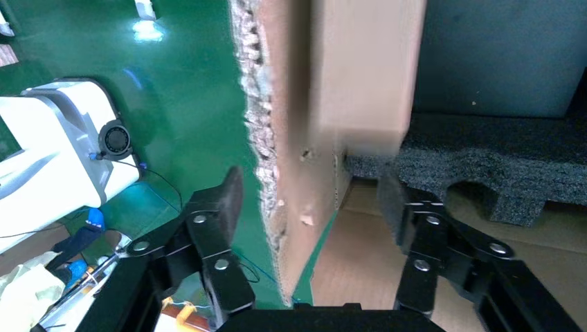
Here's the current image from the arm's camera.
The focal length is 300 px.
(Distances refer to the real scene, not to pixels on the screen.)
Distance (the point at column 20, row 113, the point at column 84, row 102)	27 cm.
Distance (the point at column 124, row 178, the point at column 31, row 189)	34 cm.
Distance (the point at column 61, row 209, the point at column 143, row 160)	41 cm.
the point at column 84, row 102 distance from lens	126 cm.
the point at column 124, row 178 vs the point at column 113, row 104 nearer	The point at column 113, row 104.
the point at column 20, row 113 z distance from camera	125 cm.
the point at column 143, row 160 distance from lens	137 cm.
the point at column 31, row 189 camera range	121 cm.
